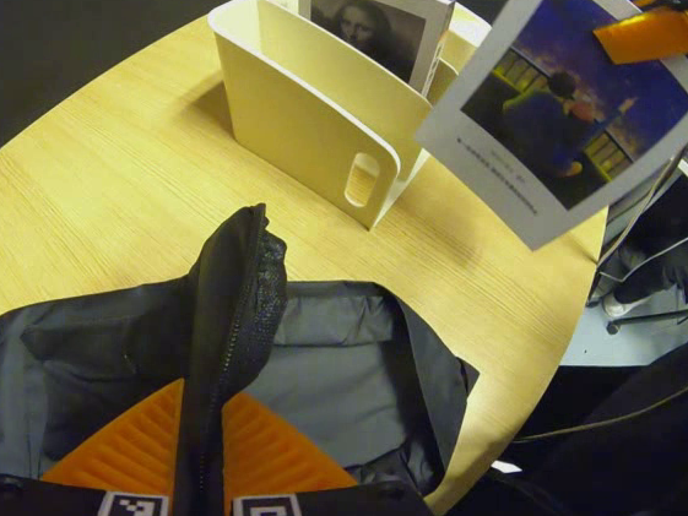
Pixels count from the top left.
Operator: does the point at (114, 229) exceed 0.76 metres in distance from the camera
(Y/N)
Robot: N
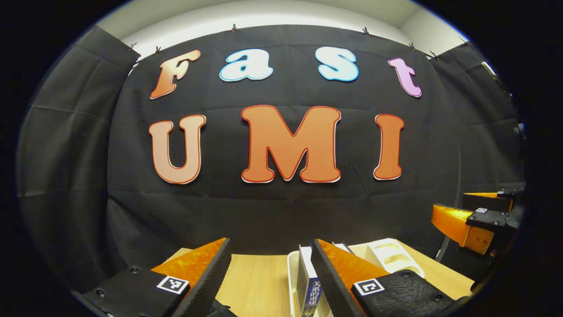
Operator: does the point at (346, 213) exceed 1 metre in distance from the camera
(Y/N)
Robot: N
